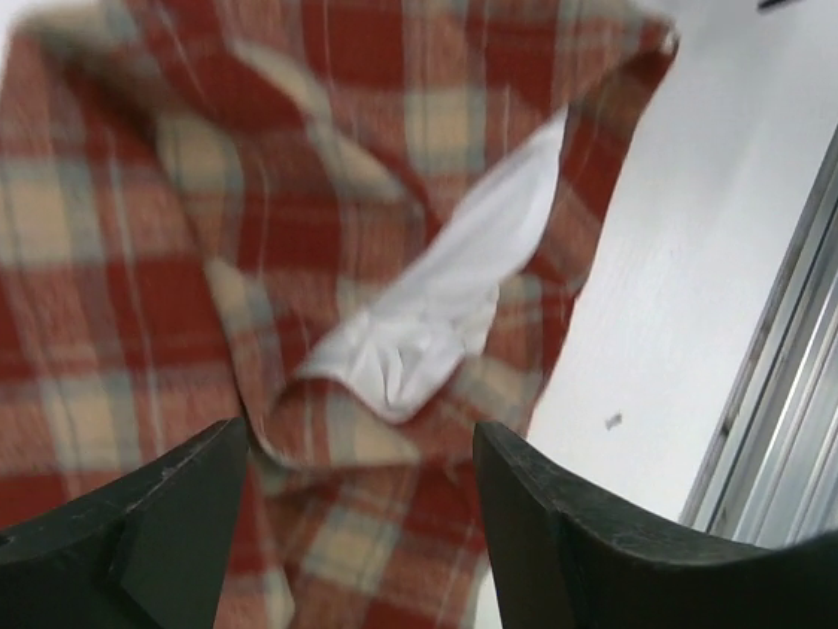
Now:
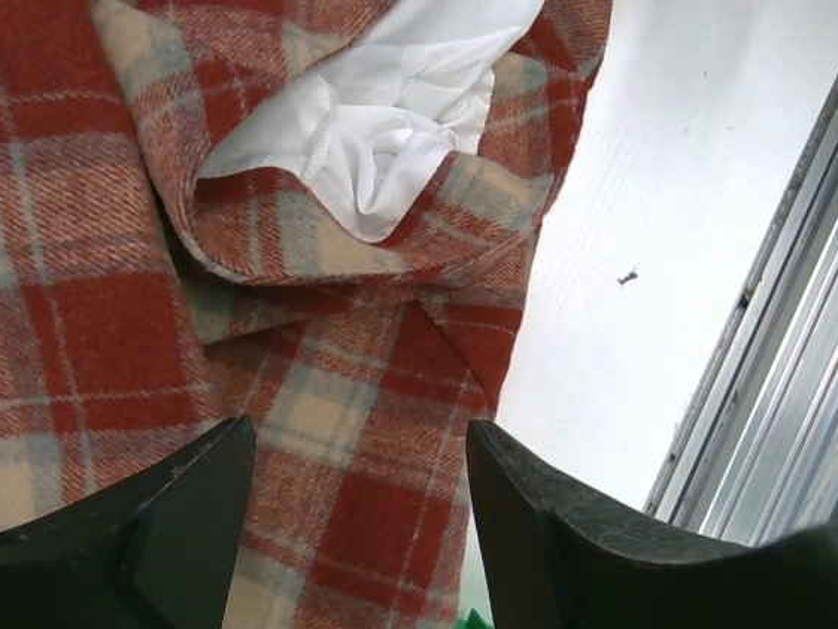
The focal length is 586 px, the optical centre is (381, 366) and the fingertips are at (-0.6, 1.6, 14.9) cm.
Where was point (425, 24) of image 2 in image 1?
[443, 265]
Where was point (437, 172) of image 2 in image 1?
[450, 370]
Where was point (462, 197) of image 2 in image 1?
[469, 393]
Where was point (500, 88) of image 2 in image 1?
[503, 302]
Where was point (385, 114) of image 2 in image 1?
[412, 327]
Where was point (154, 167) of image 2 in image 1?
[243, 389]
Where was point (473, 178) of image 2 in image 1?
[478, 378]
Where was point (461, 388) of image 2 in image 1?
[467, 532]
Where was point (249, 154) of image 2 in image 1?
[309, 368]
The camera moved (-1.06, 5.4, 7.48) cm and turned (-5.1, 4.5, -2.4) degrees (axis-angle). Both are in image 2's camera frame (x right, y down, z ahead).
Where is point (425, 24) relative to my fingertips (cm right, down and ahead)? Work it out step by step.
In image 1: (443, 265)
Lens distortion: small
Without the rotation = (443, 265) rotated by (5.1, -4.5, 2.4) degrees = (403, 213)
Parallax in y = 213 − 24 = 189 px
Pixels from centre = 213 − 366 = -153 px
Depth = (focal length × move down − pixels from centre × move ahead) / parallax = (586 × 5.4 − (-153) × 7.48) / 189 = (3164.4 − (-1144.44)) / 189 = 4308.84 / 189 = 22.8 cm
Right of the camera ≈ 1.7 cm
Down from the camera ≈ -13.5 cm
Offset = (right, down, depth) − fingertips = (1.7, -13.5, 22.8) − (-0.6, 1.6, 14.9) = (2.3, -15.1, 7.9) cm
Between the fingers? no
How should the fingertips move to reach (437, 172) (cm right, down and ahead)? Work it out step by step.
In image 1: (450, 370)
Lens distortion: small
Without the rotation = (450, 370) rotated by (5.1, -4.5, 2.4) degrees = (405, 320)
Parallax in y = 320 − 172 = 148 px
Pixels from centre = 320 − 366 = -46 px
Depth = (focal length × move down − pixels from centre × move ahead) / parallax = (586 × 5.4 − (-46) × 7.48) / 148 = (3164.4 − (-344.08)) / 148 = 3508.48 / 148 = 23.7 cm
Right of the camera = (x − centre x) × depth / focal length = (437 − 381) × 23.7 / 586 = 2.3 cm
Down from the camera = (y − centre y) × depth / focal length = (172 − 366) × 23.7 / 586 = -7.8 cm
Offset = (right, down, depth) − fingertips = (2.3, -7.8, 23.7) − (-0.6, 1.6, 14.9) = (2.9, -9.4, 8.8) cm
Between the fingers? no
